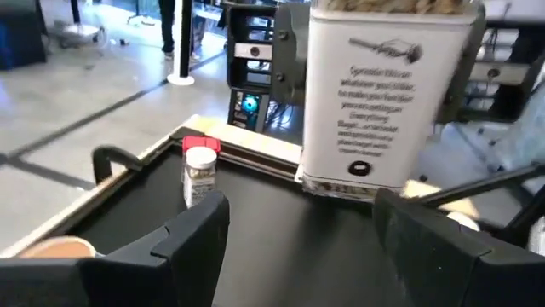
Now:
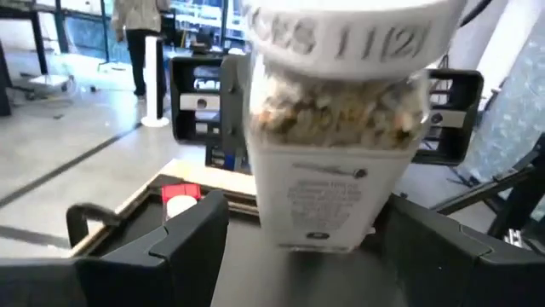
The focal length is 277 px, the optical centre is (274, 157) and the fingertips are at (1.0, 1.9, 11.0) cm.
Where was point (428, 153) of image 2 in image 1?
[476, 111]
